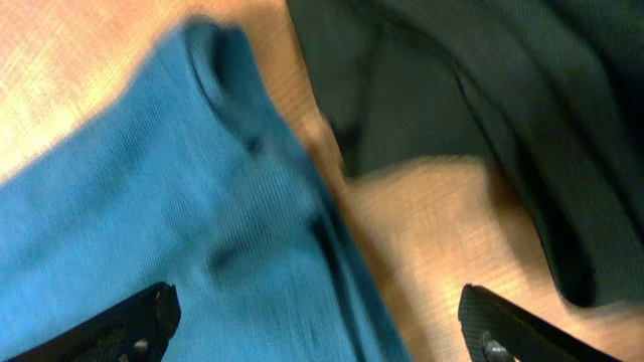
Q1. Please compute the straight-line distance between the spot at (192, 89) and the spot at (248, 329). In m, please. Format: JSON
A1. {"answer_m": 0.109}

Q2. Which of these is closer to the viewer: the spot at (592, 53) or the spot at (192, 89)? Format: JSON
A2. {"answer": "spot at (592, 53)"}

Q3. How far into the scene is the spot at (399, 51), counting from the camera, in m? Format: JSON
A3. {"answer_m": 0.106}

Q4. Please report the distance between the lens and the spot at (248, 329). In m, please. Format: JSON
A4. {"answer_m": 0.149}

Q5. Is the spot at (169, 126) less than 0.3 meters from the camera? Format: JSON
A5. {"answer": true}

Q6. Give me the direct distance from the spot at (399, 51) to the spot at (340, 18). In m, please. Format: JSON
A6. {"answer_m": 0.025}

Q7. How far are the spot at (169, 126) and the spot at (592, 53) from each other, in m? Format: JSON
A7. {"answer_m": 0.154}

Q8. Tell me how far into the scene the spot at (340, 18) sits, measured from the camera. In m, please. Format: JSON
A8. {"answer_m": 0.114}

